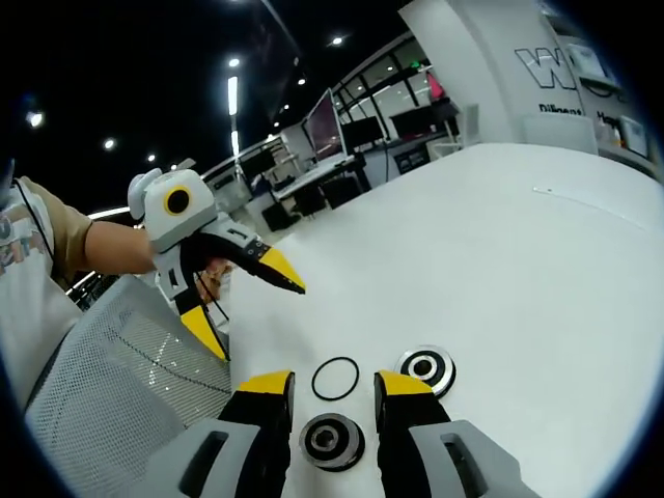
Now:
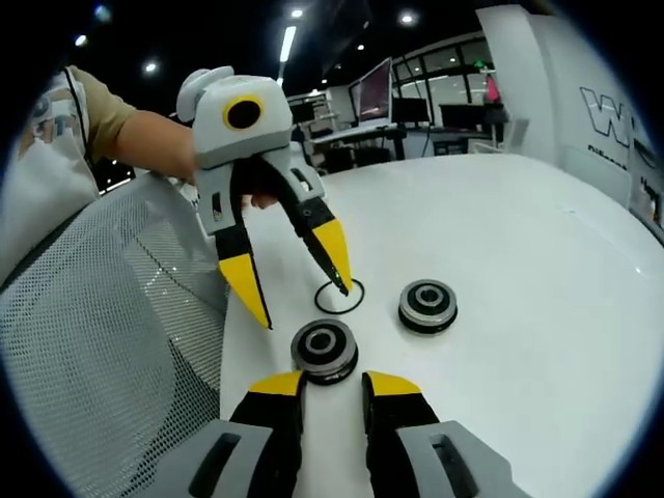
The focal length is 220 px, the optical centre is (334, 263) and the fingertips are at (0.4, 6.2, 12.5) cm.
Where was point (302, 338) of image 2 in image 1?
[307, 437]
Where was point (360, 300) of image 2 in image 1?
[356, 381]
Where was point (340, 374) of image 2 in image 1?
[349, 462]
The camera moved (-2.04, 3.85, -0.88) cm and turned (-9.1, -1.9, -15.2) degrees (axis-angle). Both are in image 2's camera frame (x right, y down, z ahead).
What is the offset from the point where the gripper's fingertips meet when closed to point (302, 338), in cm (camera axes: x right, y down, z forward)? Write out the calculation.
Match in image 1: (307, 437)
Lens distortion: too large to triangulate
Estimated depth ≈ 13.6 cm
Right of the camera ≈ -2.1 cm
Down from the camera ≈ 4.9 cm
Offset = (right, down, depth) - fingertips = (-2.1, 4.9, 13.6) - (0.4, 6.2, 12.5) = (-2.5, -1.3, 1.1) cm
Between the fingers? maybe
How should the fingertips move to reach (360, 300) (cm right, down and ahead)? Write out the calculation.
Match in image 1: (356, 381)
Lens distortion: too large to triangulate
Estimated depth ≈ 17.8 cm
Right of the camera = (x - centre x) × depth / focal length = (360 - 334) × 17.8 / 220 = 2.1 cm
Down from the camera = (y - centre y) × depth / focal length = (300 - 263) × 17.8 / 220 = 3.0 cm
Offset = (right, down, depth) - fingertips = (2.1, 3.0, 17.8) - (0.4, 6.2, 12.5) = (1.7, -3.2, 5.3) cm
Between the fingers? no
